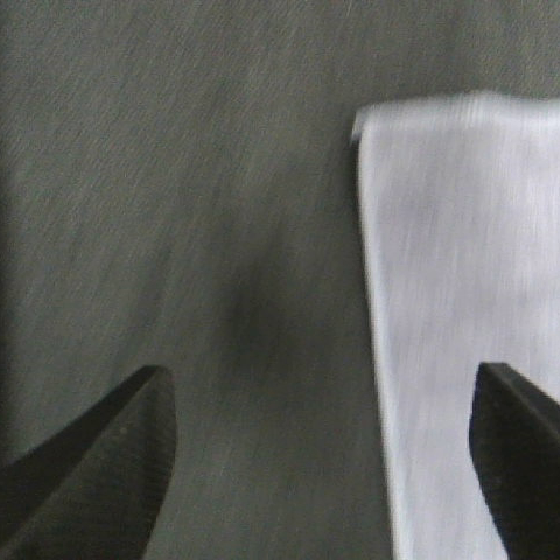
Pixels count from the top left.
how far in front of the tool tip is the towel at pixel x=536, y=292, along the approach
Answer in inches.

3.4 in

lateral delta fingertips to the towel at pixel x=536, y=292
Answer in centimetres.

Right: 7.8 cm

